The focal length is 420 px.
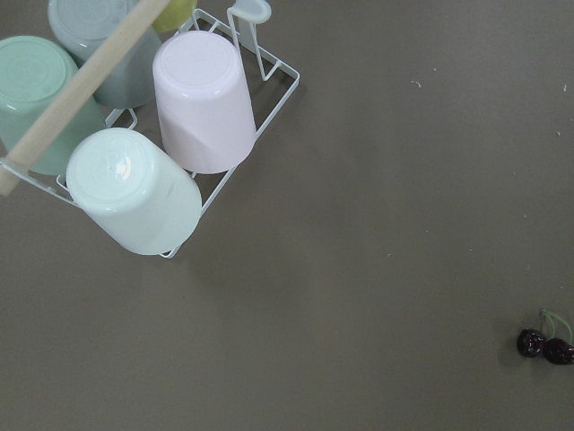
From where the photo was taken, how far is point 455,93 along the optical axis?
0.445 m

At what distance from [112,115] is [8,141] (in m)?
0.152

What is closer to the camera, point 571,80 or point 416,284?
point 416,284

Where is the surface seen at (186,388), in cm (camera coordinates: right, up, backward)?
(-9.1, -15.5, -37.9)

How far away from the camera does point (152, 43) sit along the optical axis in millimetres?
308

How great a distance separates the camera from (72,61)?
0.267 m

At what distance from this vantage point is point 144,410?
1.224 ft

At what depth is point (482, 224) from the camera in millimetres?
423

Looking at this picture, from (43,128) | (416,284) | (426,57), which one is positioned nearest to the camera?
(43,128)

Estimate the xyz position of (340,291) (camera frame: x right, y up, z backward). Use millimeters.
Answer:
(51, -71, -402)

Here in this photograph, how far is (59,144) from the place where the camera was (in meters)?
0.289

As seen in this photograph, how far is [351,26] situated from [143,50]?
24.6cm

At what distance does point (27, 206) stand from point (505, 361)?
0.481 m

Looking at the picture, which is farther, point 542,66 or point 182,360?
point 542,66

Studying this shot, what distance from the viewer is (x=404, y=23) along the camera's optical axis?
45.6 centimetres

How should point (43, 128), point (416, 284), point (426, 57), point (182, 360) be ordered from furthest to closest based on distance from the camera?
point (426, 57), point (416, 284), point (182, 360), point (43, 128)

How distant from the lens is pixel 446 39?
0.456 metres

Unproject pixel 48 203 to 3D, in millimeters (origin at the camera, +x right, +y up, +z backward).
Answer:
(-228, 14, -399)

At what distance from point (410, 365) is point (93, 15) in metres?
0.382

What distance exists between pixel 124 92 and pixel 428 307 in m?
0.330

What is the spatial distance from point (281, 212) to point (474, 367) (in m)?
0.238

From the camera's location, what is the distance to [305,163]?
42.2cm

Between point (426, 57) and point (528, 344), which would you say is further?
point (426, 57)
